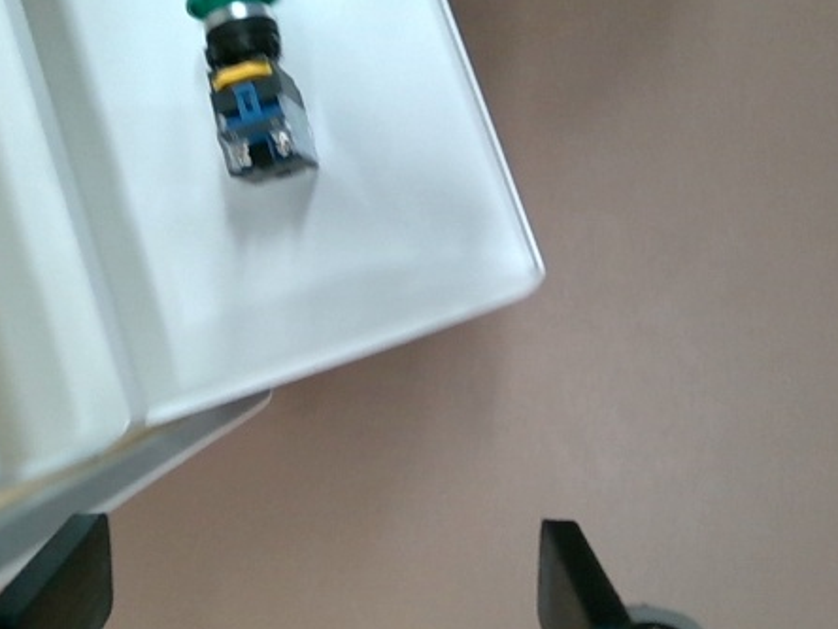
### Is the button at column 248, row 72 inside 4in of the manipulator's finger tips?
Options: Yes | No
No

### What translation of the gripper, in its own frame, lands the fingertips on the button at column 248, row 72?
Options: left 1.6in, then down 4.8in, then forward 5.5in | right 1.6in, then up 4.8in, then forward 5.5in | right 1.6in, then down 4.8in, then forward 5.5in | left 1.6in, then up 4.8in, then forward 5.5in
left 1.6in, then up 4.8in, then forward 5.5in

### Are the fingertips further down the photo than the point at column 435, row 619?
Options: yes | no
no

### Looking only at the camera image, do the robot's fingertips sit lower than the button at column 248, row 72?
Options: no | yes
yes

